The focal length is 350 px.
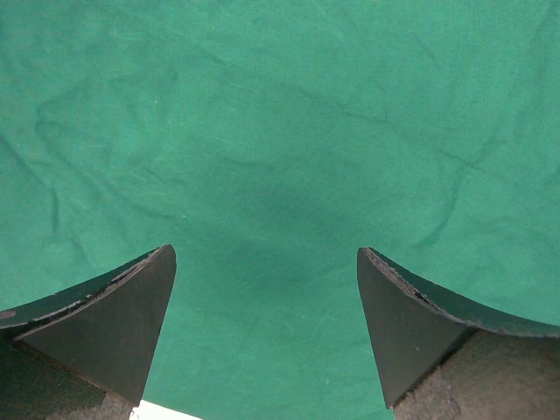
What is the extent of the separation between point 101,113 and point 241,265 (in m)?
0.161

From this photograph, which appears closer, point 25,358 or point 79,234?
point 25,358

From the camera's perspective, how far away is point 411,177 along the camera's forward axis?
10.99 inches

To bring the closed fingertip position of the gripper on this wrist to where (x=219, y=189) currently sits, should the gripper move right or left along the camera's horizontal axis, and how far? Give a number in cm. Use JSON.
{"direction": "left", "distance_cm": 4.2}

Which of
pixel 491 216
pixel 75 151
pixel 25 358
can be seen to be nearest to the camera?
pixel 25 358

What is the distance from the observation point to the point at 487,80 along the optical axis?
0.885 feet

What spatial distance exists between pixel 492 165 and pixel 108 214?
315 mm

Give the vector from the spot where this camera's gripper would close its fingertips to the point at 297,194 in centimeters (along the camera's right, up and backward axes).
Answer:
(2.0, 3.3, -12.8)

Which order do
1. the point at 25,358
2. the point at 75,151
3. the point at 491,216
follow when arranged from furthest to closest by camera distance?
the point at 491,216, the point at 75,151, the point at 25,358

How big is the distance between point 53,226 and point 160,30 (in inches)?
6.87

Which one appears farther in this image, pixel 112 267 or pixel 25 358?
pixel 112 267

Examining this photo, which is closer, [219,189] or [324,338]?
[219,189]

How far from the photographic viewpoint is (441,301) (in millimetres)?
86

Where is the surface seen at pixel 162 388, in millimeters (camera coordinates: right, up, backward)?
(-102, -153, -300)

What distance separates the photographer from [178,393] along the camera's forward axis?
301 millimetres

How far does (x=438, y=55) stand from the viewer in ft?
0.871

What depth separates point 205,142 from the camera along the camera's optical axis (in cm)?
26.9

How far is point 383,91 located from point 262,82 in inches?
3.72

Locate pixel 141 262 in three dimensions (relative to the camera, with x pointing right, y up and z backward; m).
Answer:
(-0.047, -0.017, -0.119)

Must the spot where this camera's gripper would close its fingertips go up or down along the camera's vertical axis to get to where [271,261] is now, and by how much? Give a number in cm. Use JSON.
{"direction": "down", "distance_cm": 2.2}

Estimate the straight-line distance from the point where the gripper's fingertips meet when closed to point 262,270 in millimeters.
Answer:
140

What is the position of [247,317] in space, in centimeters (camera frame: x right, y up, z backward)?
(-2.6, -8.8, -29.2)

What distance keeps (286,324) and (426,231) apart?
14.2 centimetres

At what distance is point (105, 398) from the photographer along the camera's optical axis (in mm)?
91

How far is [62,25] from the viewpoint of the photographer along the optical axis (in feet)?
0.823

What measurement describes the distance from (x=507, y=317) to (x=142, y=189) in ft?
0.841

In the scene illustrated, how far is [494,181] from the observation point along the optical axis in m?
0.283
